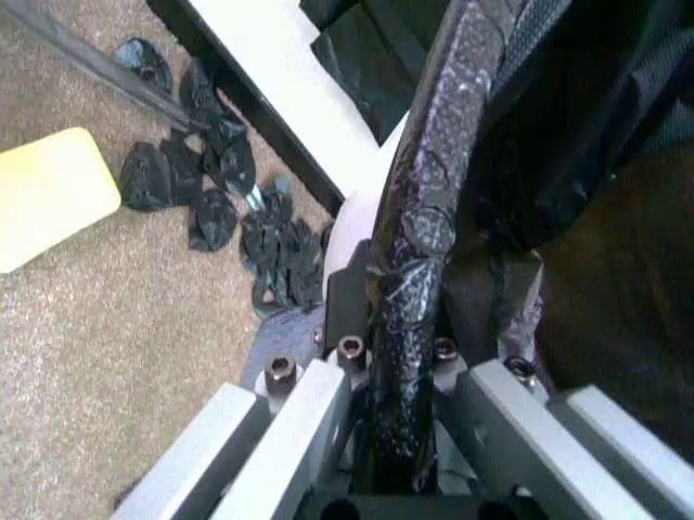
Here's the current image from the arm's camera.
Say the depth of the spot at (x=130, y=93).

15.0 inches

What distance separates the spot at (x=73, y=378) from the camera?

13.7 inches

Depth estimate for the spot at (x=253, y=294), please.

20.9 inches

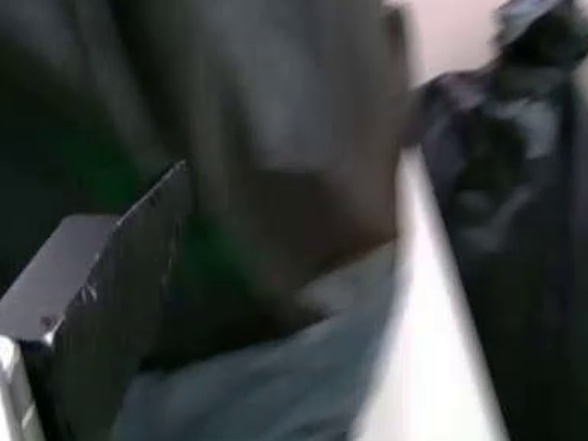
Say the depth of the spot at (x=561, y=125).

13.7 inches

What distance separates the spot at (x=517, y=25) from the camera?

14.0 inches

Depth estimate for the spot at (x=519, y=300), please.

13.8 inches

